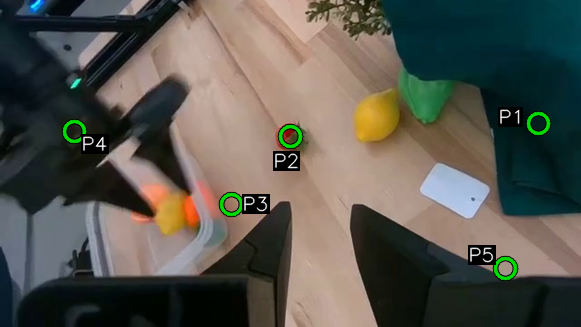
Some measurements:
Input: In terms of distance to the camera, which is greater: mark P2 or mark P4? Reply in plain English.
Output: Of mark P2 and mark P4, the one with the larger depth is mark P2.
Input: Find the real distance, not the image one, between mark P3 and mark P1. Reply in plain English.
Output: The 3D distance between mark P3 and mark P1 comes to 31.3 cm.
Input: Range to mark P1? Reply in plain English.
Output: The camera sees mark P1 at a depth of 21.5 cm.
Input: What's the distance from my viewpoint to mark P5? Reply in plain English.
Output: From where the picture was taken, mark P5 is about 23.3 cm away.
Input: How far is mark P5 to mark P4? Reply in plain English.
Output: A string stretched from mark P5 to mark P4 would measure 35.4 cm.
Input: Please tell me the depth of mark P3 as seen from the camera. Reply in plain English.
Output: Seen from the camera, mark P3 lies at a depth of 37.4 cm.
